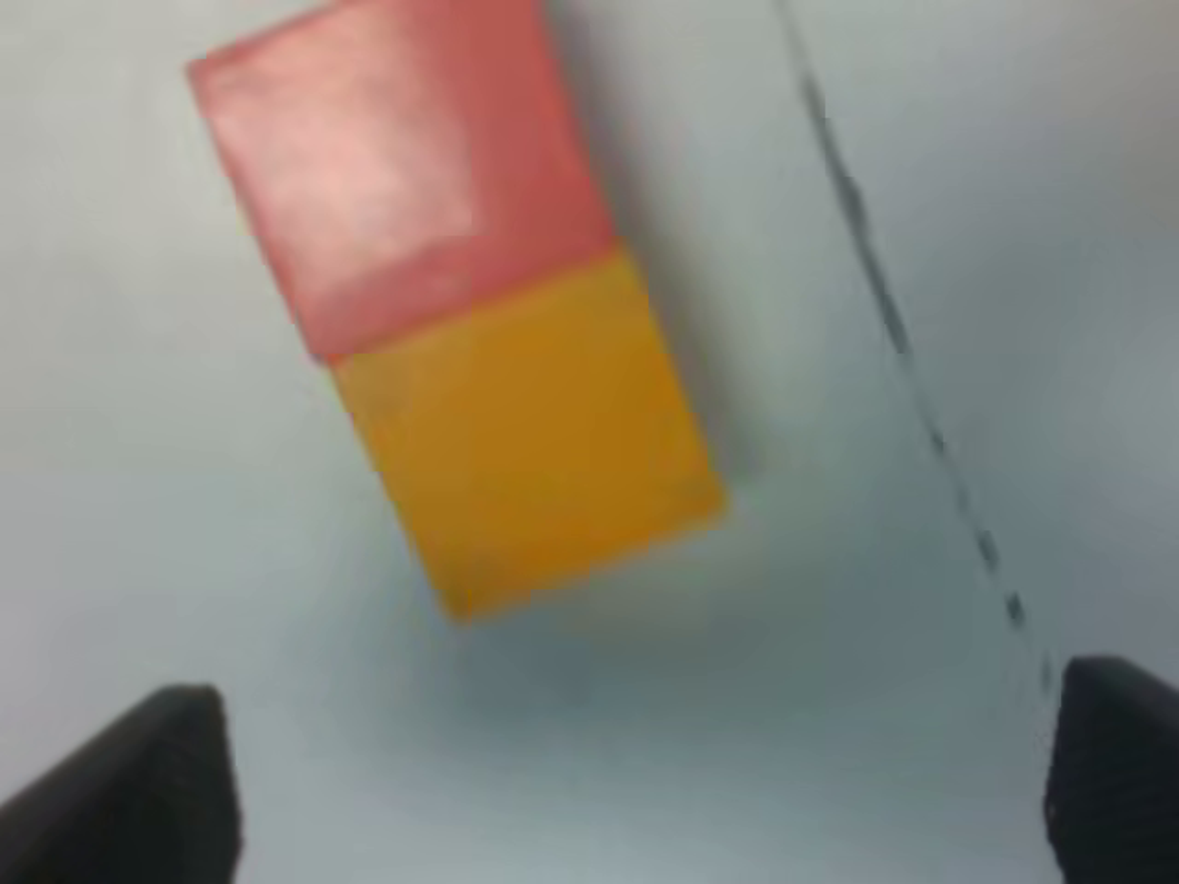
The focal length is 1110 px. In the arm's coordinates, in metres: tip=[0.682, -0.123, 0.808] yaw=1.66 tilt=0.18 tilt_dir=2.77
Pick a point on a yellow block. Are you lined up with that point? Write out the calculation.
Yellow block: at (529, 431)
Spot straight below the gripper: (583, 558)
Gap right in the image ≈ -0.009 m
Gap up in the image ≈ 0.029 m
Image right, in the arm's axes = (cos(yaw), sin(yaw)) = (cos(1.66), sin(1.66)) = (-0.089, 0.996)
Image up, in the arm's axes = (-sin(yaw), cos(yaw)) = (-0.996, -0.089)
Move = gap right × image right + gap up × image up = -0.009 × (-0.089, 0.996) + 0.029 × (-0.996, -0.089) = (-0.028, -0.012) m
Target = tip + move = (0.682, -0.123) + (-0.028, -0.012) = (0.654, -0.135) m
Length of the move = √((-0.028)² + (-0.012)²) = 0.030 m
Lined up (within 0.02 m)? 0.030 ≥ 0.02, so no
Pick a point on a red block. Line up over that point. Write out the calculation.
Red block: at (378, 207)
Spot straight below the gripper: (583, 558)
Gap right in the image ≈ -0.026 m
Gap up in the image ≈ 0.056 m
Image right, in the arm's axes = (cos(yaw), sin(yaw)) = (cos(1.66), sin(1.66)) = (-0.089, 0.996)
Image up, in the arm's axes = (-sin(yaw), cos(yaw)) = (-0.996, -0.089)
Move = gap right × image right + gap up × image up = -0.026 × (-0.089, 0.996) + 0.056 × (-0.996, -0.089) = (-0.053, -0.031) m
Target = tip + move = (0.682, -0.123) + (-0.053, -0.031) = (0.629, -0.154) m
Length of the move = √((-0.053)² + (-0.031)²) = 0.061 m
Lined up already (within 0.02 m)? 0.061 ≥ 0.02, so no
